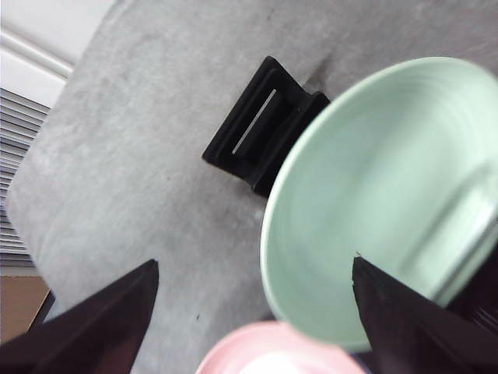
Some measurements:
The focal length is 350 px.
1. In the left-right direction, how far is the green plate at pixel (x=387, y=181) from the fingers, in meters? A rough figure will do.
Estimate: 0.09m to the right.
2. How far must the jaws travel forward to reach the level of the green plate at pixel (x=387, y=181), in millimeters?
Around 127mm forward.
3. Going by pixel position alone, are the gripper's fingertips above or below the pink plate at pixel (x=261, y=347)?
The gripper's fingertips appear above the pink plate at pixel (x=261, y=347) in the shot.
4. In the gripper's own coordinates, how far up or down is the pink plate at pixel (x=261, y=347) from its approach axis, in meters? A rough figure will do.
Go 0.20m down.
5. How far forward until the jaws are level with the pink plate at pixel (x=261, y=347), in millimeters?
157mm.
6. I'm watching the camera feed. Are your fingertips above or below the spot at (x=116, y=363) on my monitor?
In the image, the fingertips are above the spot at (x=116, y=363).
